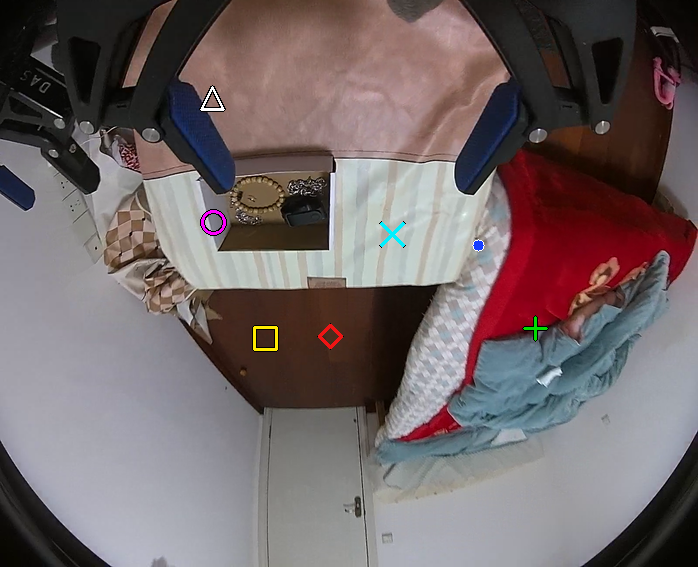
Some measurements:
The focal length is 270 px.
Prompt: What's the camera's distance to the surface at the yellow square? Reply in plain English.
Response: It's about 1394 millimetres away.

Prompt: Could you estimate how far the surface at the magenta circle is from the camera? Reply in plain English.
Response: It's 345 millimetres away.

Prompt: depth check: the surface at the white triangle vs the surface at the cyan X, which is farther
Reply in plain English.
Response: the surface at the cyan X

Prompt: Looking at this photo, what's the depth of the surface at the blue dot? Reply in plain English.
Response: Its depth is about 461 millimetres.

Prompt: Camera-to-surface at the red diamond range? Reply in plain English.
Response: Around 1394 millimetres.

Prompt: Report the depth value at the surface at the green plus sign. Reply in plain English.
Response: Looks like 598 millimetres.

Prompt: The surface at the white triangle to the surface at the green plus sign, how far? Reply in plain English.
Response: It's about 874 millimetres.

